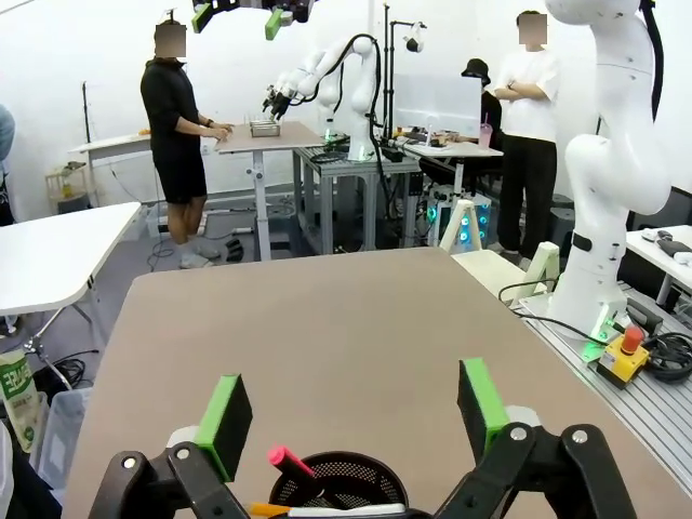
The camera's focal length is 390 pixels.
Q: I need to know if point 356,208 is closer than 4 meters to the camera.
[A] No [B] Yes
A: [B]
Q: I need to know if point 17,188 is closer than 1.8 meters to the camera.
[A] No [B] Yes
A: [A]
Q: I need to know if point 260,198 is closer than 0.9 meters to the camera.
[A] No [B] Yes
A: [A]
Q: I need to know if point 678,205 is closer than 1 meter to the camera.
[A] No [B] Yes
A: [A]
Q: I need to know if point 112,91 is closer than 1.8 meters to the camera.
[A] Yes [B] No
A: [B]
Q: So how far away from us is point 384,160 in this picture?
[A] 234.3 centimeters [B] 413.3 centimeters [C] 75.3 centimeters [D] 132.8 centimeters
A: [A]
